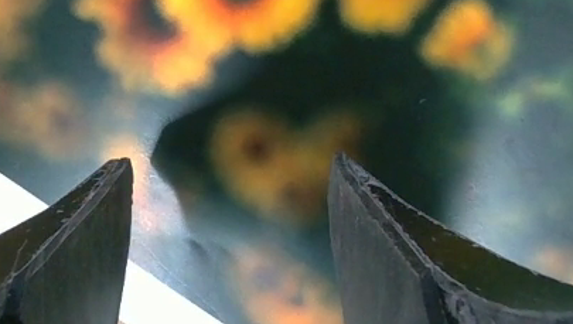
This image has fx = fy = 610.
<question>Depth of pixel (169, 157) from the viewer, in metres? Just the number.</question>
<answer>0.162</answer>
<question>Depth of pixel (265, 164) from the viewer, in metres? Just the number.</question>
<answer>0.158</answer>
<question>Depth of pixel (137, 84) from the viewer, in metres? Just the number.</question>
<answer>0.158</answer>
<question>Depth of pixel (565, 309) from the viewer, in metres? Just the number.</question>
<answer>0.066</answer>
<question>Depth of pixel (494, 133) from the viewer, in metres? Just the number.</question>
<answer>0.149</answer>
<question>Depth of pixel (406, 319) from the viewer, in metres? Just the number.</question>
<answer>0.086</answer>
